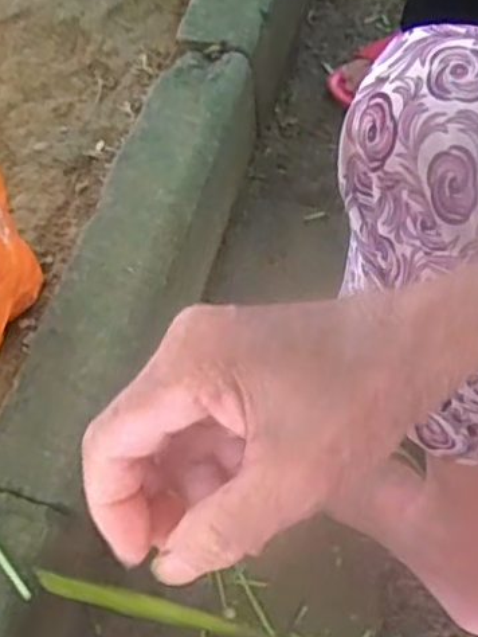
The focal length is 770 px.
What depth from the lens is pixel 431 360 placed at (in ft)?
0.80

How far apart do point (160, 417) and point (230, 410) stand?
0.070ft

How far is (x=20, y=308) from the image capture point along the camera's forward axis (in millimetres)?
702

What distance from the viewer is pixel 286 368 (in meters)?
0.23

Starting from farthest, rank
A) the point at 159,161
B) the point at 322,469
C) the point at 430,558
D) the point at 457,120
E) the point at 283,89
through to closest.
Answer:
1. the point at 283,89
2. the point at 159,161
3. the point at 430,558
4. the point at 457,120
5. the point at 322,469

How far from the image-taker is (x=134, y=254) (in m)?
0.71

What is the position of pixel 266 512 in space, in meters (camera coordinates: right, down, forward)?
(0.008, 0.057, 0.232)

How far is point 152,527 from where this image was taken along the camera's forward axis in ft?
0.87

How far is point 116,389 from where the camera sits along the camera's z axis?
661 mm

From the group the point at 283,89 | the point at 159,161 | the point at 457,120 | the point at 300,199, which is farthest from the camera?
the point at 283,89

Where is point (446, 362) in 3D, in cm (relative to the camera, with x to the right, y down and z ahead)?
(6.7, 1.4, 24.5)

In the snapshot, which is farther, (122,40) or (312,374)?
(122,40)

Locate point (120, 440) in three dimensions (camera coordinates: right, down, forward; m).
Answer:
(-0.036, 0.037, 0.239)

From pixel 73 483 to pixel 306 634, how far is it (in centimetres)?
23.9

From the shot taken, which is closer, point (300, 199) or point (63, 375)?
point (63, 375)

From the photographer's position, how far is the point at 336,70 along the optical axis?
101.7 centimetres

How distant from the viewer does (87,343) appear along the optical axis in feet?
2.19

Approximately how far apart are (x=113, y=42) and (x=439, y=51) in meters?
0.66

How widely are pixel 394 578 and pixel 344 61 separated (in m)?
0.69

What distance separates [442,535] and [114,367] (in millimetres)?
298

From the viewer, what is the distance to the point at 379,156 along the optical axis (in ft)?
1.19

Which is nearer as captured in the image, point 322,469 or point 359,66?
point 322,469

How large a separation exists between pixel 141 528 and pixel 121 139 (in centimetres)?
63.3
